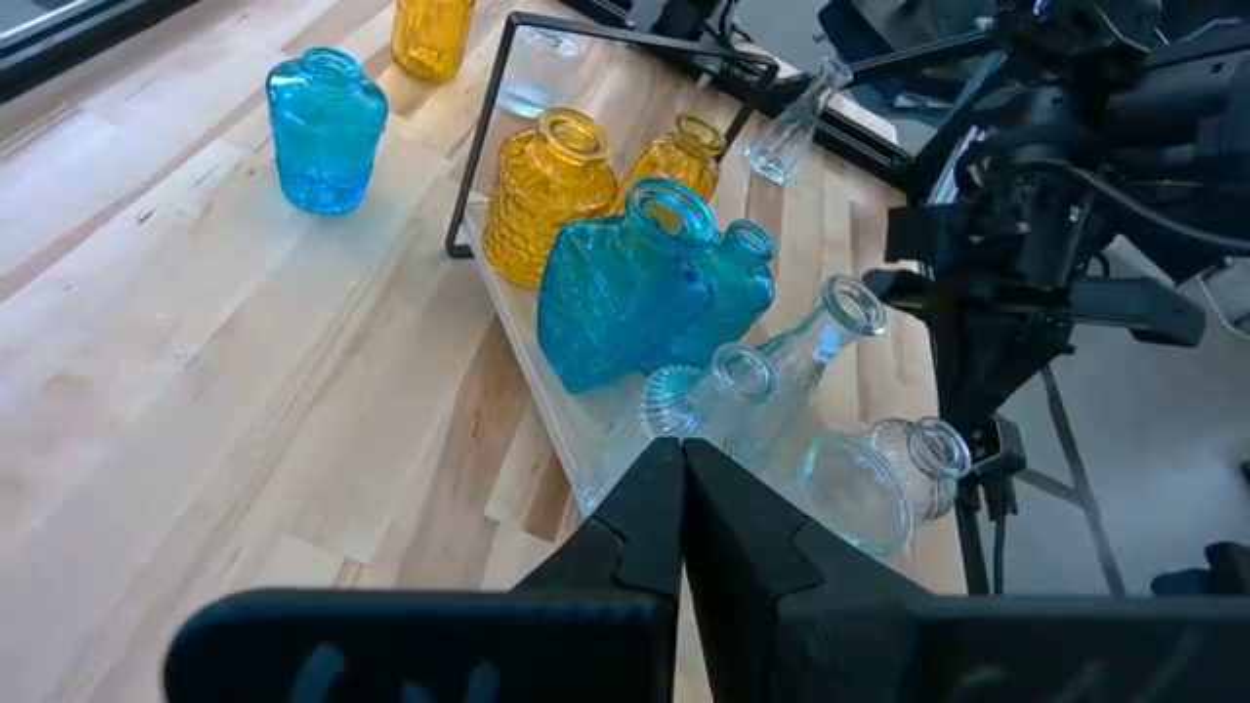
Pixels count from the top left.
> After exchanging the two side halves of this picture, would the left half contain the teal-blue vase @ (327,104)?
No
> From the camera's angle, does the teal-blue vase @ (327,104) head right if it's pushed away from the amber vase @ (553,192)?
No
